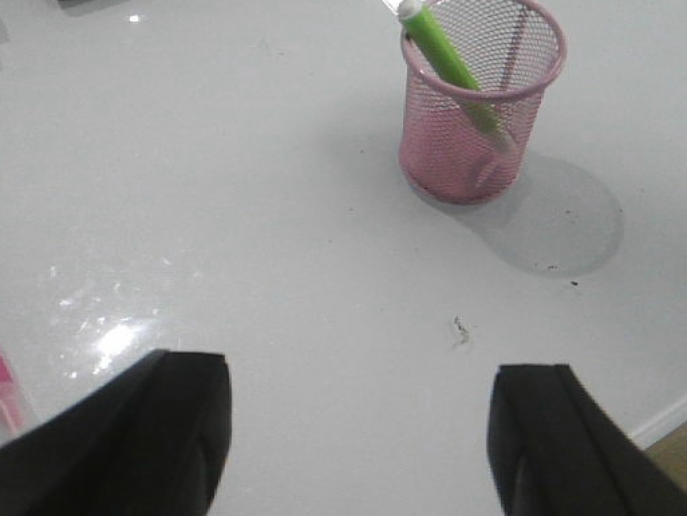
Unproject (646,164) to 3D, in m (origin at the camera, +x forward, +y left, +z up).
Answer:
(0.432, -0.201, 0.062)

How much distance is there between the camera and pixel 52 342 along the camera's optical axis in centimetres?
37.5

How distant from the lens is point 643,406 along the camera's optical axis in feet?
1.136

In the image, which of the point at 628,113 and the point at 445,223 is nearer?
the point at 445,223

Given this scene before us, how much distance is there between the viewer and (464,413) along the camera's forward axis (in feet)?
1.138

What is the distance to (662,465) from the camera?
0.331 meters

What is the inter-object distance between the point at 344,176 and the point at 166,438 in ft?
1.151

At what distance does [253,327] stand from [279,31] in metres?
0.251

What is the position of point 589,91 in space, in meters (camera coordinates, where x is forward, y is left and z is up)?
(0.468, -0.177, 0.119)

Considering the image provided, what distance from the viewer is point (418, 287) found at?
38.7 cm

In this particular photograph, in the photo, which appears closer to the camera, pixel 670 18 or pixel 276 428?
pixel 276 428

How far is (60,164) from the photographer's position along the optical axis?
0.444m

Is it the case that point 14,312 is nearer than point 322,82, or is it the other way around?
point 14,312

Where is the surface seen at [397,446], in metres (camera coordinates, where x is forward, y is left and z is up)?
(0.339, -0.028, -0.097)

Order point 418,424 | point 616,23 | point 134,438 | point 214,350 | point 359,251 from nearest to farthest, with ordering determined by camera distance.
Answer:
point 134,438 < point 418,424 < point 214,350 < point 359,251 < point 616,23

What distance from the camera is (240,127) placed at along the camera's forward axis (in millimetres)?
457

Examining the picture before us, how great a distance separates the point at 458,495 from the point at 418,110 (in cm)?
20.6

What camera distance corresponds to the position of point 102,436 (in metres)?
0.086

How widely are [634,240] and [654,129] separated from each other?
0.097m

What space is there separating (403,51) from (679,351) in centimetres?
22.5

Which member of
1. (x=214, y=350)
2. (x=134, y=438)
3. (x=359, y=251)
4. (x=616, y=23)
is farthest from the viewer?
(x=616, y=23)

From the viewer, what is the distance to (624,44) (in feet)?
1.615

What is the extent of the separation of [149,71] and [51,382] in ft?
0.785
